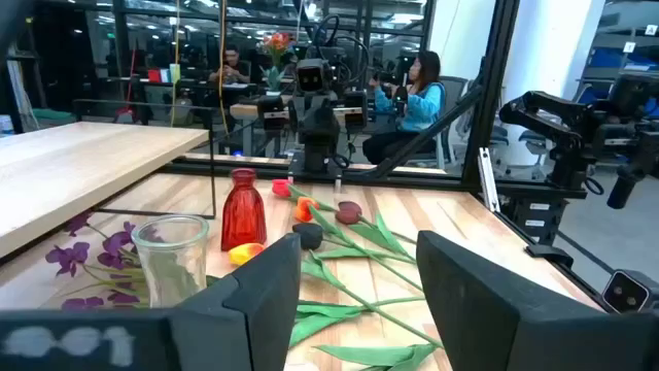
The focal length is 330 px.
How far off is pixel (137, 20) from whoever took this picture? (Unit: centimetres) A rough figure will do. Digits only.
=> 421
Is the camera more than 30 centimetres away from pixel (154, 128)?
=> Yes
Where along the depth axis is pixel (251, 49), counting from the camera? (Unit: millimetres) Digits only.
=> 4347
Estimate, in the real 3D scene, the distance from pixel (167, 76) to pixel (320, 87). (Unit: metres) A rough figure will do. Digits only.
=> 4.27
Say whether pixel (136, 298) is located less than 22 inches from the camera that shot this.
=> Yes
